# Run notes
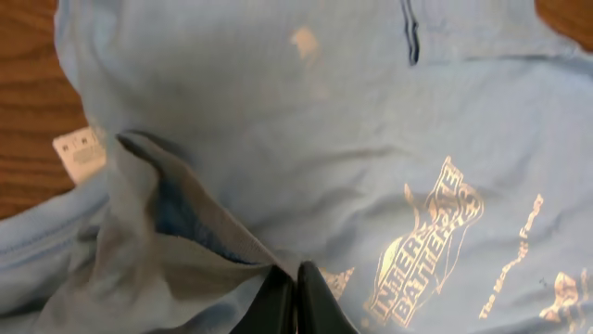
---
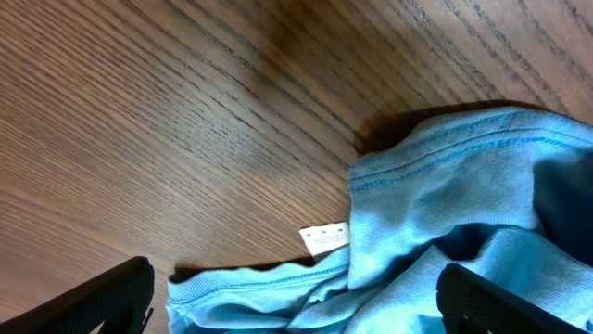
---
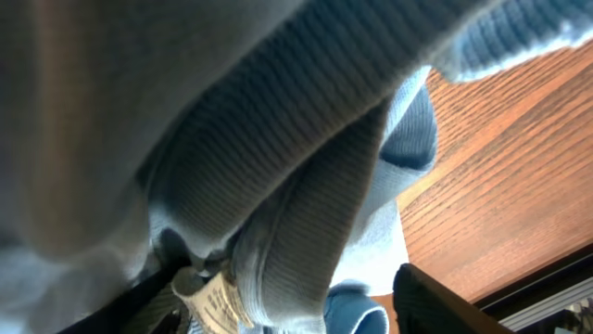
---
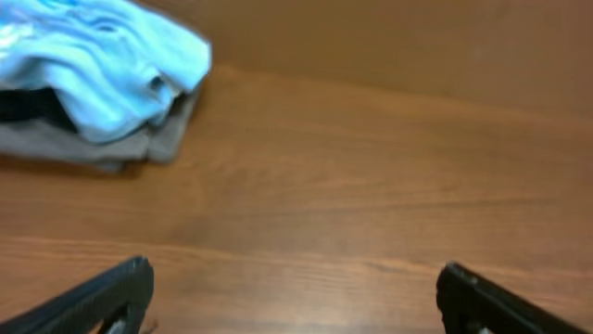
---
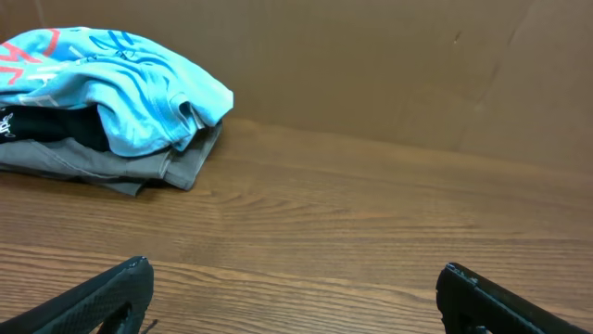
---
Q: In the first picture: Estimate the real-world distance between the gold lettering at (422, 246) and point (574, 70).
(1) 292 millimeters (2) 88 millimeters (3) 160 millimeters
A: (3) 160 millimeters
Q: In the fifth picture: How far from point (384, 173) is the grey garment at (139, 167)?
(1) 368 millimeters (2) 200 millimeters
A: (1) 368 millimeters
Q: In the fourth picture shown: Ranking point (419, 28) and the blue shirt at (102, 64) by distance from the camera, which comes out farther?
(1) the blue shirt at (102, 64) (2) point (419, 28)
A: (2) point (419, 28)
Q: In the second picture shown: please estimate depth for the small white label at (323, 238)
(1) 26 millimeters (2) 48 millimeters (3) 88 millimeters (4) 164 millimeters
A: (4) 164 millimeters
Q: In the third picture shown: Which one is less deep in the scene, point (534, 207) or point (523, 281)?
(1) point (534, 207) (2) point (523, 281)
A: (1) point (534, 207)
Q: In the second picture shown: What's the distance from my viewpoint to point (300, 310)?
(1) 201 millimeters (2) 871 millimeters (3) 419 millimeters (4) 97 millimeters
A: (1) 201 millimeters
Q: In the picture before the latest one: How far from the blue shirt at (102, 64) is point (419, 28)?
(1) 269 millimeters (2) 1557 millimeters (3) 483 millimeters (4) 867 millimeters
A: (3) 483 millimeters
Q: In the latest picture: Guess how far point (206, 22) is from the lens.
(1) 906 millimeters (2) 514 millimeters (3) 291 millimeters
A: (2) 514 millimeters
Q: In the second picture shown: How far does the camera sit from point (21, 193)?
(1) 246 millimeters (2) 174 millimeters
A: (2) 174 millimeters
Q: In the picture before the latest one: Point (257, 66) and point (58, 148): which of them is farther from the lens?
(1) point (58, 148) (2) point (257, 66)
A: (2) point (257, 66)
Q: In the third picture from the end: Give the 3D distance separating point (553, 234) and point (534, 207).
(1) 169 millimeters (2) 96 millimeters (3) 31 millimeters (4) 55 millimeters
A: (4) 55 millimeters
